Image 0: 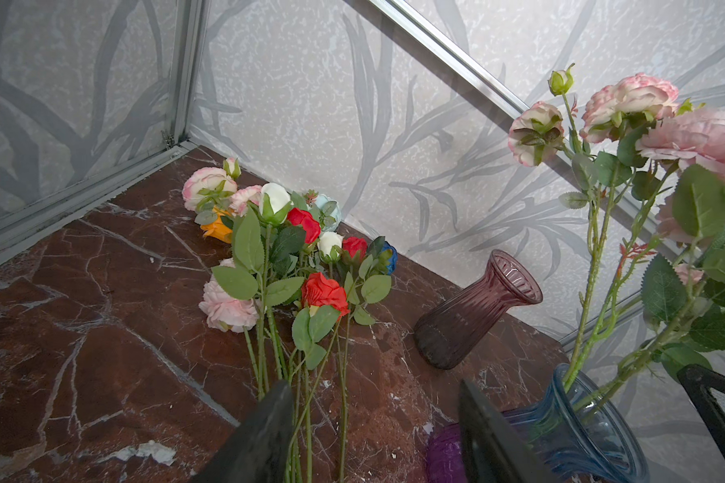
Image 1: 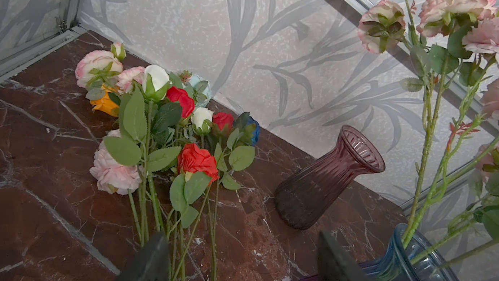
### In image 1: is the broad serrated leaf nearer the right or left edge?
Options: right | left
left

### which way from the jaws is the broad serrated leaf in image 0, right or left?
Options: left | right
right

